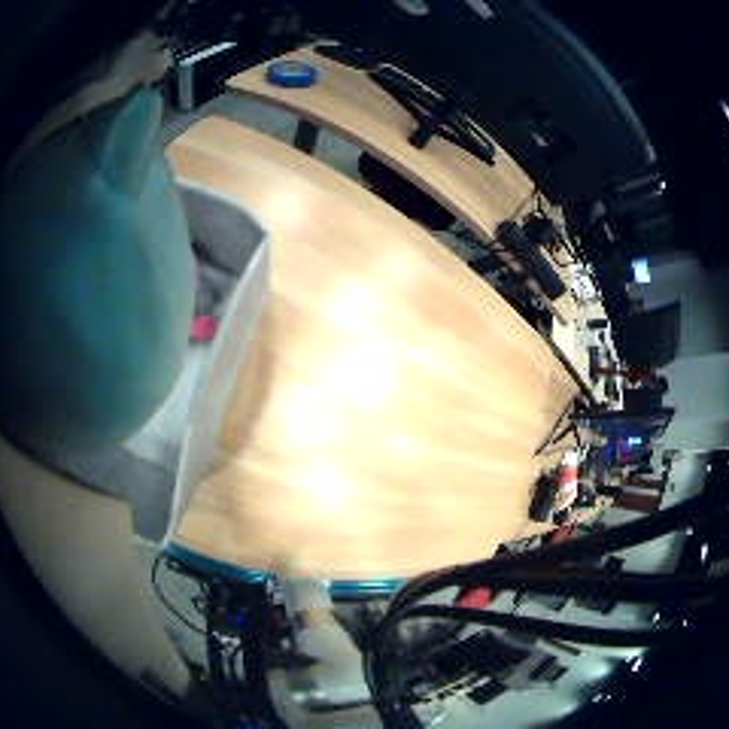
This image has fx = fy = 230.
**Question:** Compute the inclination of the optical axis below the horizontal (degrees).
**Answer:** 68 deg

